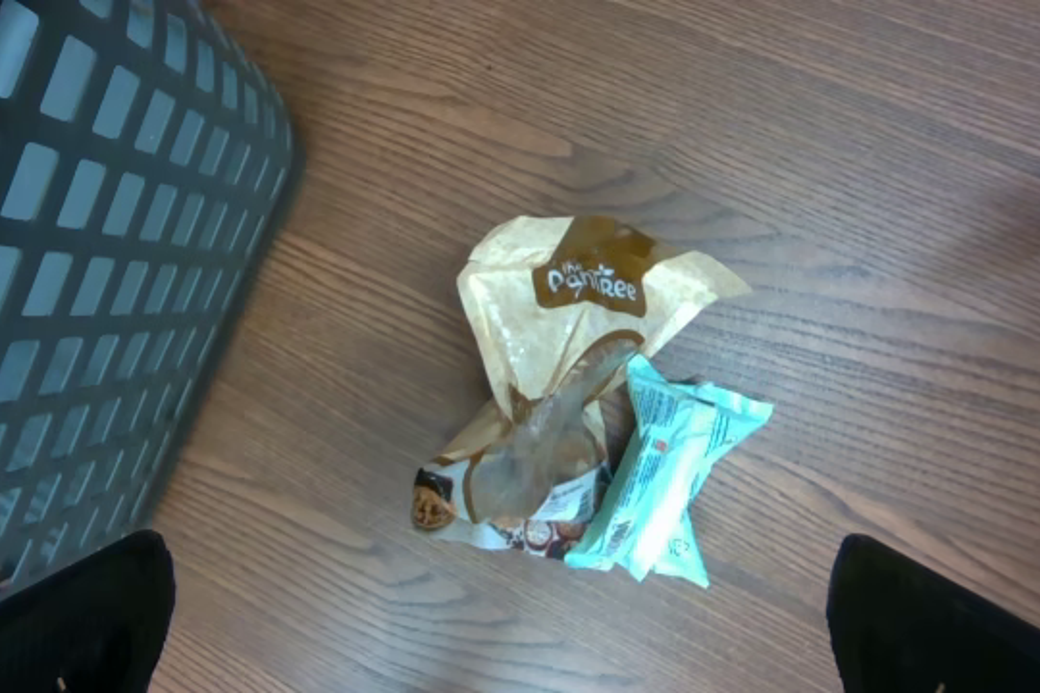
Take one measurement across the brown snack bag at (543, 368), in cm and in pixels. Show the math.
True size ≈ 19.1 cm
Endpoints: (432, 532), (636, 232)
Apparent size = √((636 - 432)² + (532 - 232)²) = 363 px
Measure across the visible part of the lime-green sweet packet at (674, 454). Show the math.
True size ≈ 11.2 cm
Endpoints: (631, 573), (701, 383)
Apparent size = √((701 - 631)² + (573 - 383)²) = 202 px
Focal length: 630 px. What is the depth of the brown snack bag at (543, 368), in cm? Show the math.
Distance = focal length · true size / apparent size = 630 · 19.1 / 363 = 33.1 cm
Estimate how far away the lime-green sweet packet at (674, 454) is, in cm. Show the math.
Distance = focal length · true size / apparent size = 630 · 11.2 / 202 = 34.9 cm
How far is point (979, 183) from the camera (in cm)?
34.9
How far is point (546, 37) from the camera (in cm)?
38.5
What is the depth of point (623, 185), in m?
0.38
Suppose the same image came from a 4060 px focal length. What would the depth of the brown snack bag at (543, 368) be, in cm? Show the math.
Distance = focal length · true size / apparent size = 4060 · 19.1 / 363 = 213.6 cm
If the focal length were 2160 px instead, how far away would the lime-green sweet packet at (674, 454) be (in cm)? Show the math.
Distance = focal length · true size / apparent size = 2160 · 11.2 / 202 = 119.8 cm
